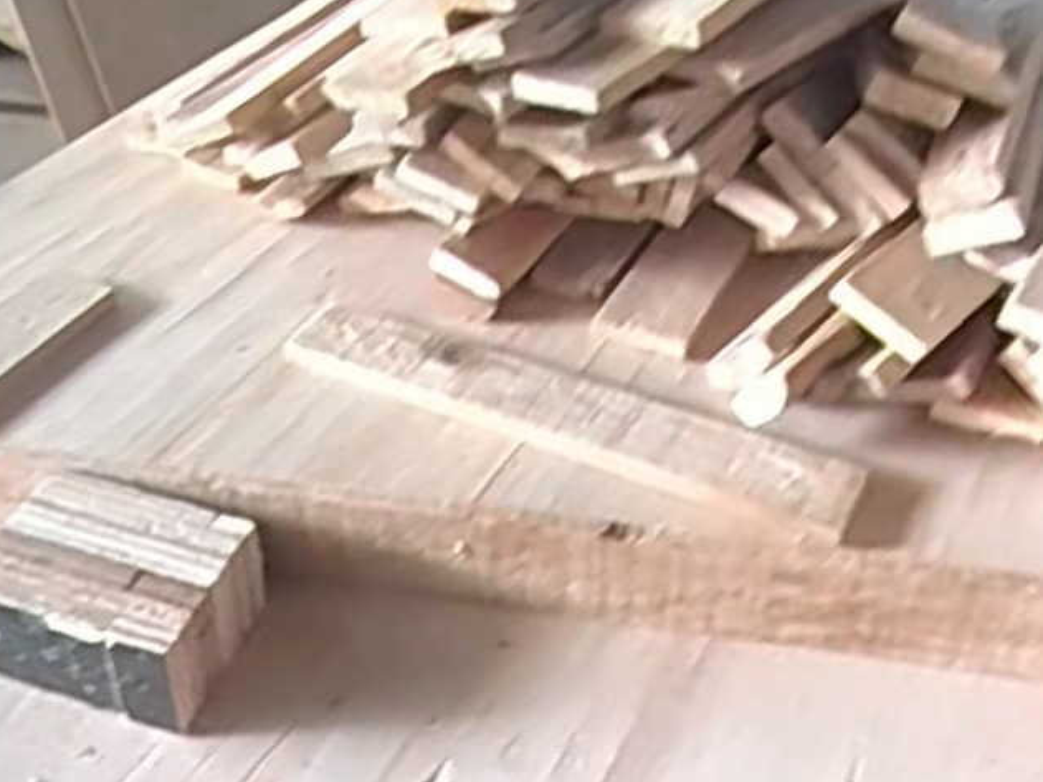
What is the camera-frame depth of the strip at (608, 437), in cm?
80.2
